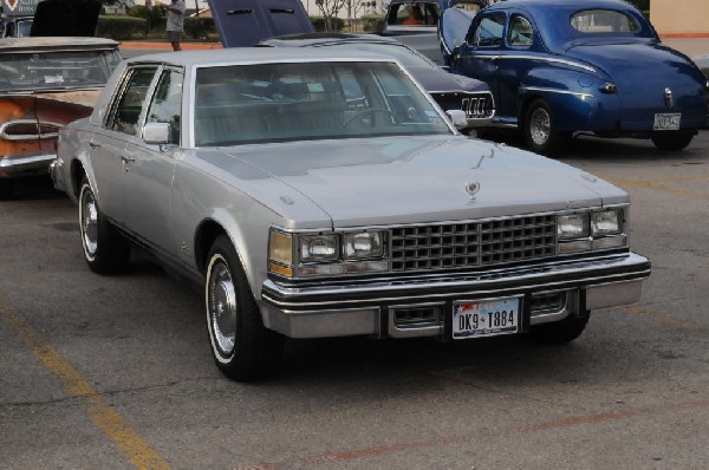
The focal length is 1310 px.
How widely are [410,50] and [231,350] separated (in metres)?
9.66

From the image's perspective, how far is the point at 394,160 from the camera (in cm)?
645

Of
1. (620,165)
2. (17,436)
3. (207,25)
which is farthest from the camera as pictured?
(207,25)

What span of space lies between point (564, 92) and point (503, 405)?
9.10 metres

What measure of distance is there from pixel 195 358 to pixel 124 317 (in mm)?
1075

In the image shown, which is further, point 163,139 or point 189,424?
point 163,139

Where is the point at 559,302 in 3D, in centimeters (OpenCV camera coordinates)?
(92, 31, 588)

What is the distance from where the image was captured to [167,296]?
8000 mm

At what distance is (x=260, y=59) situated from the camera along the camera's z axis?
284 inches

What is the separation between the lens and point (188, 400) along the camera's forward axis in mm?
5805

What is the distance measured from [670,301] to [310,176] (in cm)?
267

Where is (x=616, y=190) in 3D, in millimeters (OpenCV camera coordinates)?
(1229, -208, 6129)

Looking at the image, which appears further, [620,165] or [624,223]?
[620,165]

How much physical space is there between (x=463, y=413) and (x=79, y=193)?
13.9 feet

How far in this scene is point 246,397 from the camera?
5832mm

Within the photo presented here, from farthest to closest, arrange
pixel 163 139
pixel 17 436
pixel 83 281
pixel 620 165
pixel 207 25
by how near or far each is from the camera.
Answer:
pixel 207 25 > pixel 620 165 > pixel 83 281 > pixel 163 139 > pixel 17 436

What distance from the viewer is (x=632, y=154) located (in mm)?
15266

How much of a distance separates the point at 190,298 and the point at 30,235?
2.88 metres

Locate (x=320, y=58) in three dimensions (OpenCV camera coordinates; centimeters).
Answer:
(-19, -99, 732)

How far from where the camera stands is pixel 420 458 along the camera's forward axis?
197 inches

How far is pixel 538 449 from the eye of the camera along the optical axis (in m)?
5.09

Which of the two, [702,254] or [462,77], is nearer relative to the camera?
[702,254]

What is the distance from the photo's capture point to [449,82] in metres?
14.2
